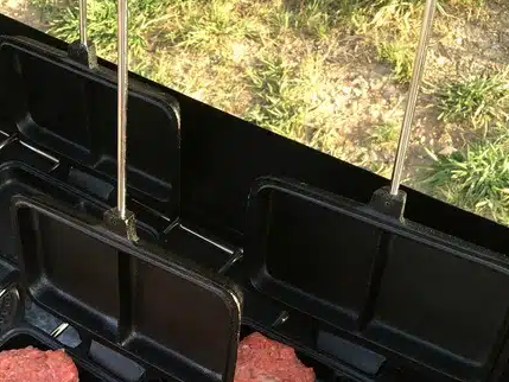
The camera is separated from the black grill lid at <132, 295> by 101 cm.
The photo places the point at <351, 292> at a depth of 102 cm.
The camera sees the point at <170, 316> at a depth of 100 cm.
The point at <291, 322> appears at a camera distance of 109 cm.
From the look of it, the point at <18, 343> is 107 cm from the camera.
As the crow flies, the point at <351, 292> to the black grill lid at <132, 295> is 18 cm.
